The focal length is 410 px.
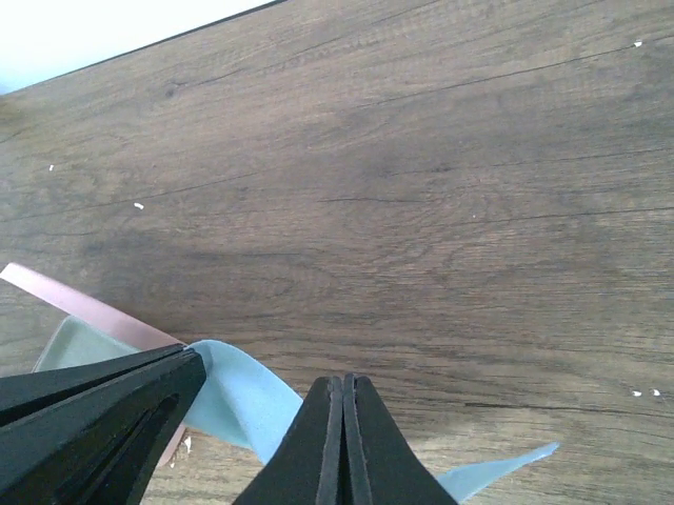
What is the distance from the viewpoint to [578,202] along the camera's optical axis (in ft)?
0.81

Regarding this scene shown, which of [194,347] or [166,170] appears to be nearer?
[194,347]

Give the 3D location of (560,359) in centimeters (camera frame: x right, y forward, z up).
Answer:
(12.2, 22.0, -5.8)

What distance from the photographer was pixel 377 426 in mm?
68

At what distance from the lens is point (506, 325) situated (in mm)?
237

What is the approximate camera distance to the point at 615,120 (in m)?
0.26

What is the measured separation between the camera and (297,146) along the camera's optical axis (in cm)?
35.4

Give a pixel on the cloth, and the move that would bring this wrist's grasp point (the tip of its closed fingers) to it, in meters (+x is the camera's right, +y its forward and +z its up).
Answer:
(237, 395), offset (-0.037, 0.054, -0.018)

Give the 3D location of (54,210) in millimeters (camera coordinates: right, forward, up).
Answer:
(-314, 456, 47)

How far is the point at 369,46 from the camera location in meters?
0.37

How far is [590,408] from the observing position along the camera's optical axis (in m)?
0.21

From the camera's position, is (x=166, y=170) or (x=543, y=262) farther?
(x=166, y=170)

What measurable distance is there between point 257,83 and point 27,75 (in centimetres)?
44.7

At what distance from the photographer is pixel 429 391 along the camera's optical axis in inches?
9.40

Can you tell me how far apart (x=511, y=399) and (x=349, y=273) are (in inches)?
5.00

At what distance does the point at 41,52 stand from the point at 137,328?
0.55 metres

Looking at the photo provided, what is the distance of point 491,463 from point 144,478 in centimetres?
16.8

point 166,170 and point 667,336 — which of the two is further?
point 166,170
